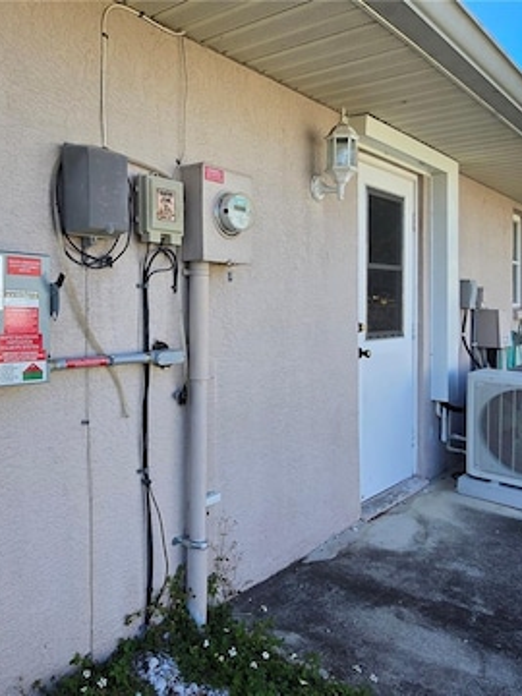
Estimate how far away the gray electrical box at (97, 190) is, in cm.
196.7
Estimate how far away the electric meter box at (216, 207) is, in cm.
239.1
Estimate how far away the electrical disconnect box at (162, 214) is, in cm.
224.6
